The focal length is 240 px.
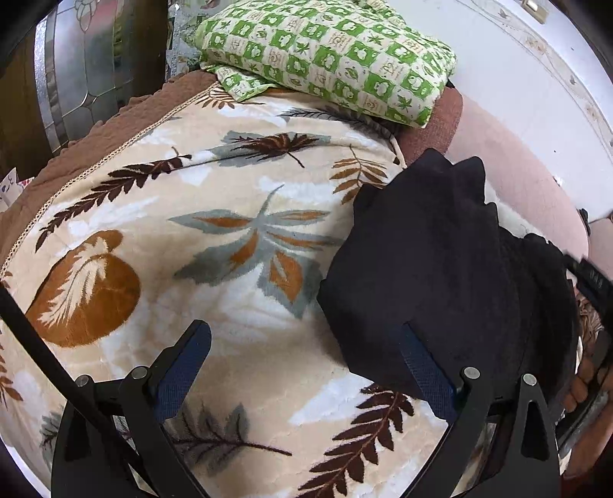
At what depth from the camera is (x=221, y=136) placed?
297 millimetres

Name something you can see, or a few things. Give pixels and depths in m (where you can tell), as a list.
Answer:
- black garment (428, 268)
- folded green-and-white checked cloth (330, 58): 0.268 m
- leaf-patterned blanket (191, 268): 0.177 m
- brown ruffled cover (114, 122)

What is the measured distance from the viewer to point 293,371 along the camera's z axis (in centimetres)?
15.9

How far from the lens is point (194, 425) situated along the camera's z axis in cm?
11.5

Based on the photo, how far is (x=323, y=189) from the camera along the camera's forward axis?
0.284 m

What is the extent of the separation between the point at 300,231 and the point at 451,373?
193 millimetres

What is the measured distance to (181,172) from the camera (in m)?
0.242

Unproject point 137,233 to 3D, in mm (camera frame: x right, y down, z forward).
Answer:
(-145, -20, 166)

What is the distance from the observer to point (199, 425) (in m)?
0.116

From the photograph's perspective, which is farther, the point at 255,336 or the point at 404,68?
the point at 404,68

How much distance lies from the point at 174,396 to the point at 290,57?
0.444 metres

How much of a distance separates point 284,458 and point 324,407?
0.051 metres

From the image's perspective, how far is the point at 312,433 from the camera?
0.136 m

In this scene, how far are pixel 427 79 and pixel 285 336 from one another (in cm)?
38.4

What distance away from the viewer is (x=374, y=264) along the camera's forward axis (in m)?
0.172

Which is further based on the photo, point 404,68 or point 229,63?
point 229,63

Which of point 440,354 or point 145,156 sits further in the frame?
point 145,156

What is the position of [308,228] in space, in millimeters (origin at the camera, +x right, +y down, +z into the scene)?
(4, -29, 242)
